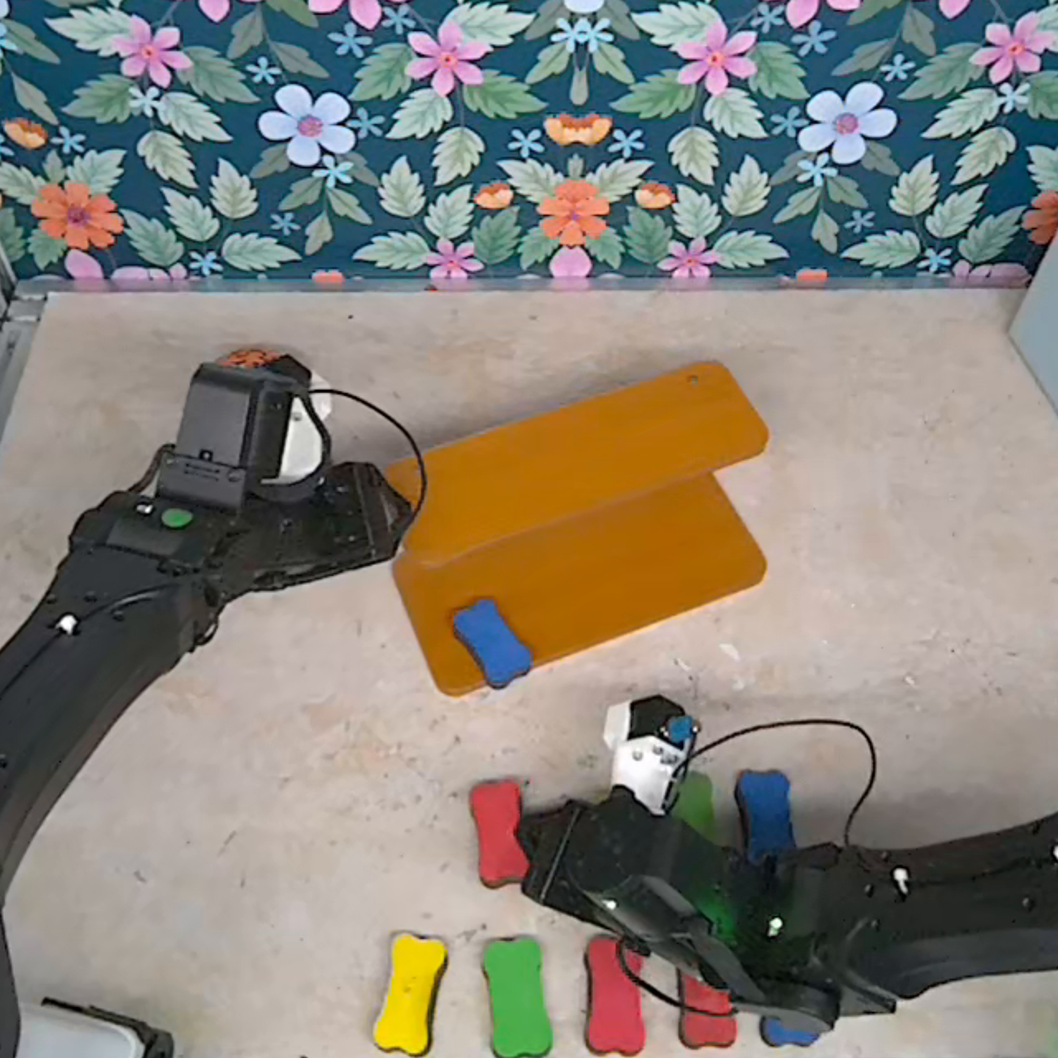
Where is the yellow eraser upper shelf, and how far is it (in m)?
(415, 966), 0.812 m
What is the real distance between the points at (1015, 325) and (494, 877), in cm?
72.8
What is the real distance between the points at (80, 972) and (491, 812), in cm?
30.0
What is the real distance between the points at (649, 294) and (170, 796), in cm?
66.0
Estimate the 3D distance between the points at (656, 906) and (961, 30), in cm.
77.4
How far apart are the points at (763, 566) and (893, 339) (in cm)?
31.3
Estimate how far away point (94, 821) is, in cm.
89.3
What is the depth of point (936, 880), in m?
0.565
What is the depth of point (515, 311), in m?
1.215
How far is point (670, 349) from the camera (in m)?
1.189
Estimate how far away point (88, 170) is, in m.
1.163
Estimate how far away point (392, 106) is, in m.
1.109
